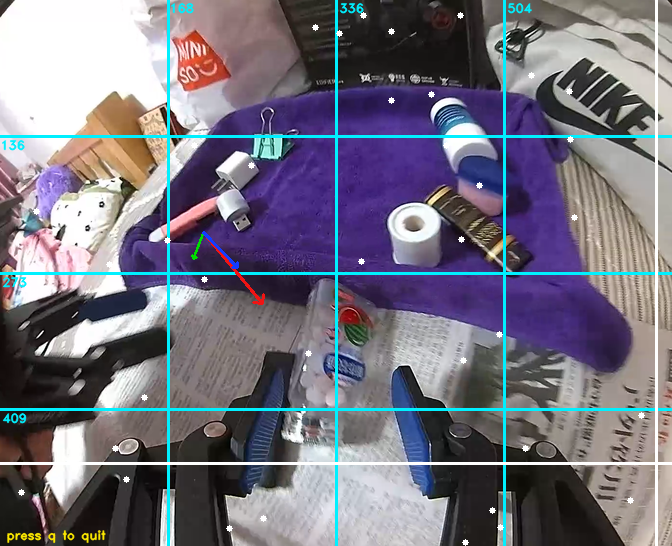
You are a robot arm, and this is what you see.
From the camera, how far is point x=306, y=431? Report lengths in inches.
Estimated at 4.5 in.
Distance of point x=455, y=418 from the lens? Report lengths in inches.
Its depth is about 5.0 in.
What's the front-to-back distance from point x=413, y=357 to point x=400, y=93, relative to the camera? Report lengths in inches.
About 3.6 in further away.
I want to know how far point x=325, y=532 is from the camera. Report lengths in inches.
It's 4.3 in away.
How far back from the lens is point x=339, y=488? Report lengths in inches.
Around 4.8 in.
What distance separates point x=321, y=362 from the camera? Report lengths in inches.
That's 5.0 in.
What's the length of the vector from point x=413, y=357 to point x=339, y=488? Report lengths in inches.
Around 3.2 in, point to point.
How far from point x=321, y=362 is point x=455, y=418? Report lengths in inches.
2.9 in or so.
